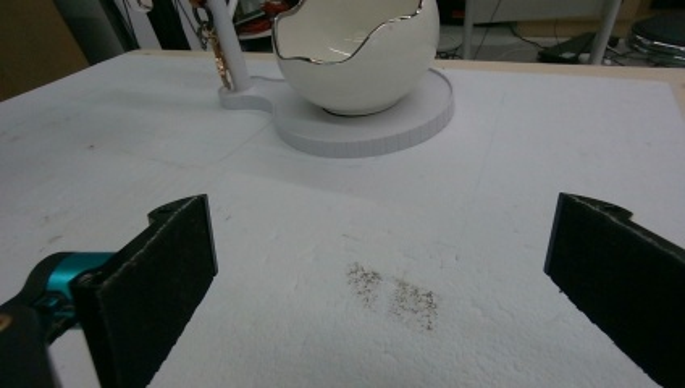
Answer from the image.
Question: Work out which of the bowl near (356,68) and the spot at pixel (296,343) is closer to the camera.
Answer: The spot at pixel (296,343), I think.

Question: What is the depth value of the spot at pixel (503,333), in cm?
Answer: The depth is 15.4 centimetres.

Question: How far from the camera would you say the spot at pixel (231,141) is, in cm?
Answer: About 32.5 centimetres.

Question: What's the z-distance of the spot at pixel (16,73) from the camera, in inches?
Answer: Close to 55.8 inches.

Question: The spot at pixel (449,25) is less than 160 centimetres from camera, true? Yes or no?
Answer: No

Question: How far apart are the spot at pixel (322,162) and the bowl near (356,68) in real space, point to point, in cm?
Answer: The distance is about 7.5 centimetres.

